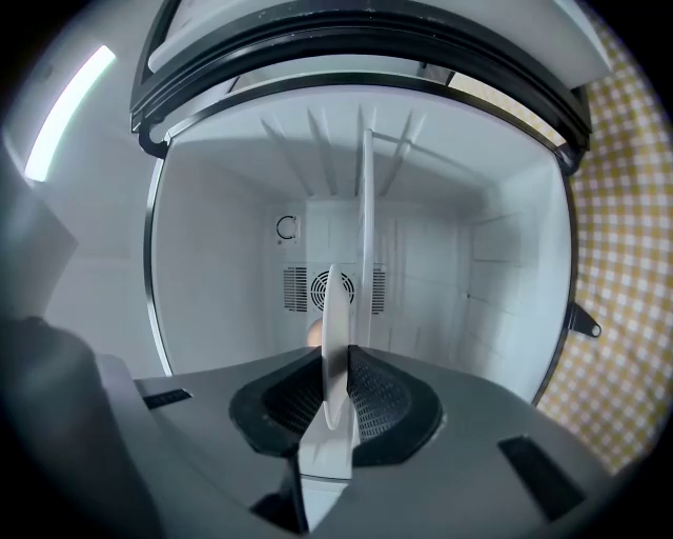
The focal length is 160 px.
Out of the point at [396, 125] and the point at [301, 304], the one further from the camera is the point at [301, 304].
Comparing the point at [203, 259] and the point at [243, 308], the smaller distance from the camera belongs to the point at [203, 259].
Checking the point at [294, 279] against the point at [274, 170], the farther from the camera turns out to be the point at [294, 279].
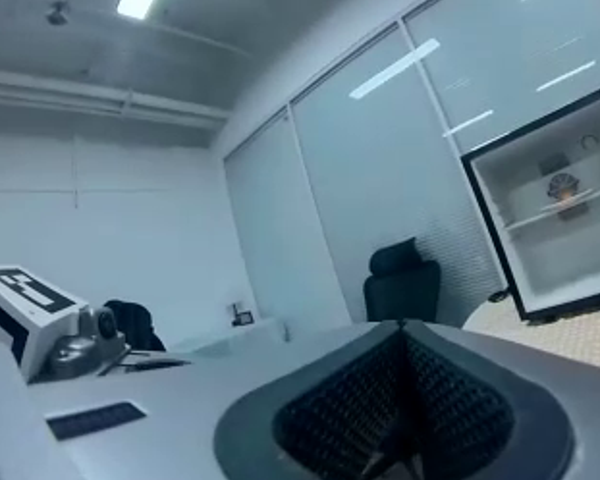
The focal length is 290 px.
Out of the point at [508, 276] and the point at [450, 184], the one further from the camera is the point at [450, 184].
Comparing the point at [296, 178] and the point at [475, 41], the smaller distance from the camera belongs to the point at [475, 41].
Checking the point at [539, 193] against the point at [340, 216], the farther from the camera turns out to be the point at [340, 216].
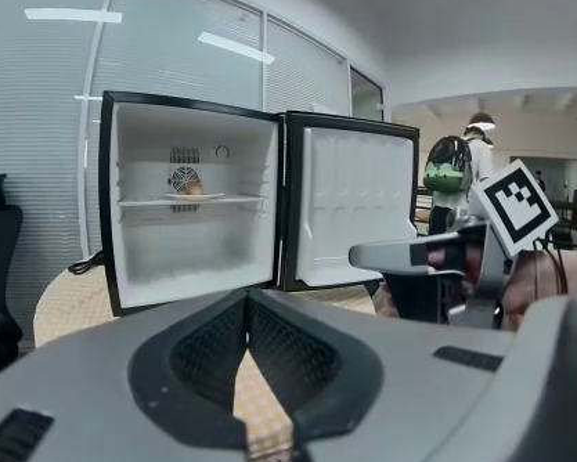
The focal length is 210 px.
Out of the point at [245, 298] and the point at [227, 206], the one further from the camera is the point at [227, 206].
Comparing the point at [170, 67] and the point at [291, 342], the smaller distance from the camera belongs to the point at [291, 342].
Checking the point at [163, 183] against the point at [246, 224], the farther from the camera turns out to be the point at [246, 224].
